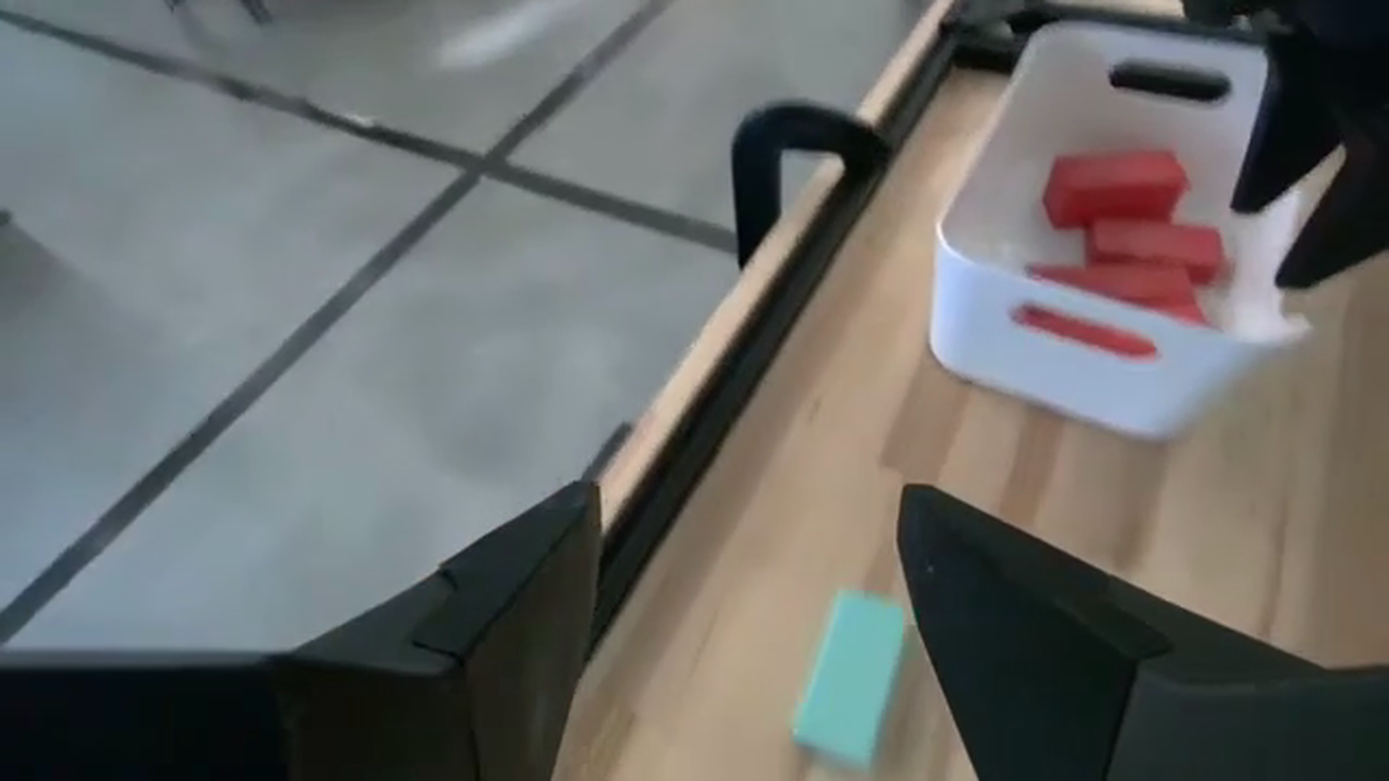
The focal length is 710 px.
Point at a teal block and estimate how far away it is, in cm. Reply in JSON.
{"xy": [847, 701], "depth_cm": 25.7}
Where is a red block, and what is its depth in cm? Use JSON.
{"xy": [1116, 185], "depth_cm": 37.3}
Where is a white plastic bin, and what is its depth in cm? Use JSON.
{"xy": [1068, 116], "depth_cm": 39.6}
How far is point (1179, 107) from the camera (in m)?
0.375
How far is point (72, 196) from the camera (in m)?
2.145
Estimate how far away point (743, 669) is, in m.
0.283
